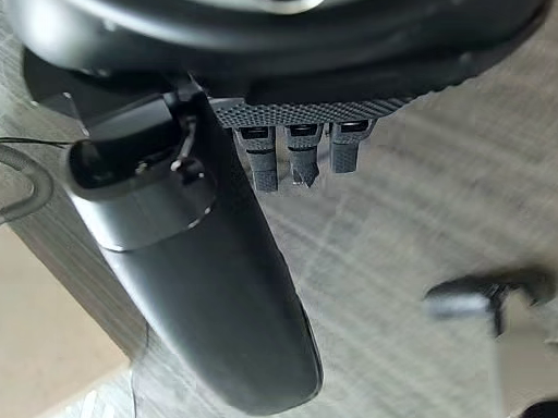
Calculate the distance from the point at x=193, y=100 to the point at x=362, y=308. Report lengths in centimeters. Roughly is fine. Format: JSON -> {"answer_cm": 71}
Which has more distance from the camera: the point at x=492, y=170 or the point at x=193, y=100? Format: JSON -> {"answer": "point at x=492, y=170"}
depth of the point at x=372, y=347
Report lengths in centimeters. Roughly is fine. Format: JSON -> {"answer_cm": 71}
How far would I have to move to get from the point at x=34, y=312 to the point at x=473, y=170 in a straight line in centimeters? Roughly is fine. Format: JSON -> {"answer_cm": 133}
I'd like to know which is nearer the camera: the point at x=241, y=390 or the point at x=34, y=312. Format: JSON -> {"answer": "point at x=241, y=390"}
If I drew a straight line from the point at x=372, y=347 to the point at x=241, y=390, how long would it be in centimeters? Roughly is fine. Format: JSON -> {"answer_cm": 70}
